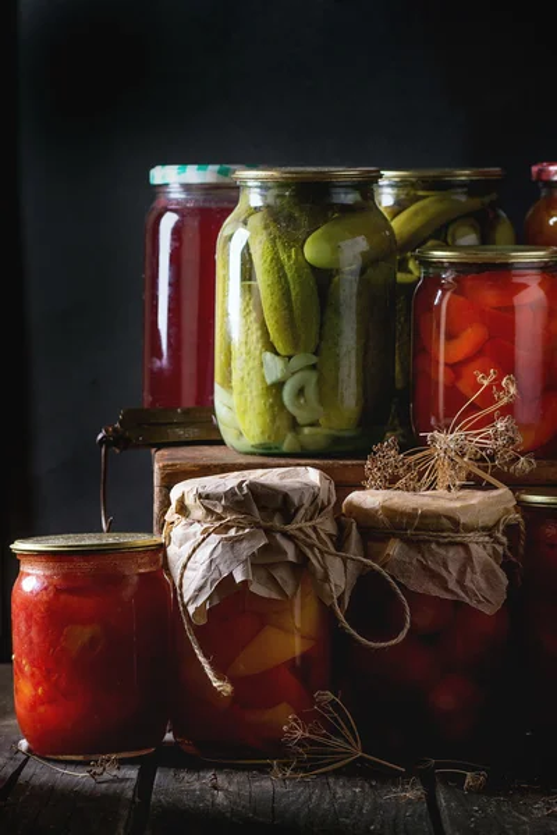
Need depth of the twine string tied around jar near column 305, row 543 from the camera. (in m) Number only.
1.24
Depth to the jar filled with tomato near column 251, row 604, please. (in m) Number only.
1.23
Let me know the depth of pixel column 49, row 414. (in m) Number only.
1.67
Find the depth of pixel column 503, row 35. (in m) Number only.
1.61
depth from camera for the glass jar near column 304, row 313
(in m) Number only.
1.34
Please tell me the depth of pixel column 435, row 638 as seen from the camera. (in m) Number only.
1.25
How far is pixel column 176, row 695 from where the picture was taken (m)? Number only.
1.26
